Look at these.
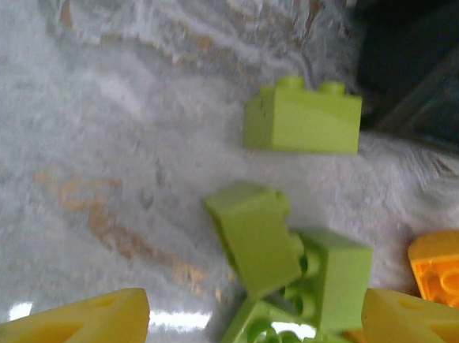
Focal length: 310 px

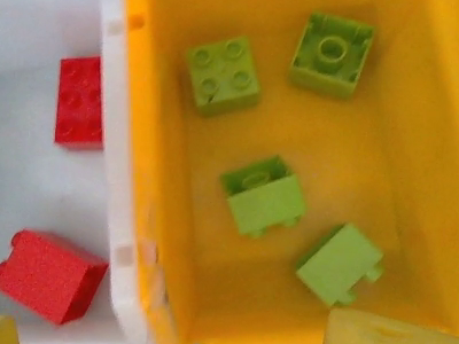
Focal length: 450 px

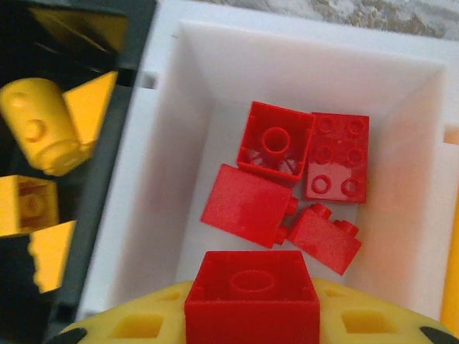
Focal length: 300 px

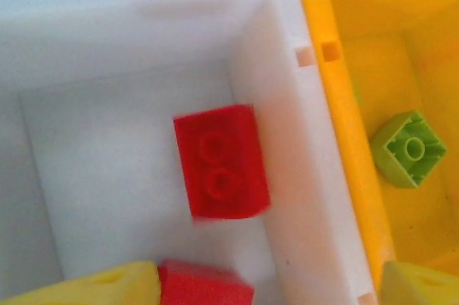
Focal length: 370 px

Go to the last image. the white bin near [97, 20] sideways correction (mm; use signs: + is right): -55
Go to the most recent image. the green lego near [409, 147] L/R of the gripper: right
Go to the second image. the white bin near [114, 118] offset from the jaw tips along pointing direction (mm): 92
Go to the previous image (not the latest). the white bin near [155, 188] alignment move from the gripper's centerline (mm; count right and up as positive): (-39, 16)
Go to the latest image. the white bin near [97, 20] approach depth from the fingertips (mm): 55
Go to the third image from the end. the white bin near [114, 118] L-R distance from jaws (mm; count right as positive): -21
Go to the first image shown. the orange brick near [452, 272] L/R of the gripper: right
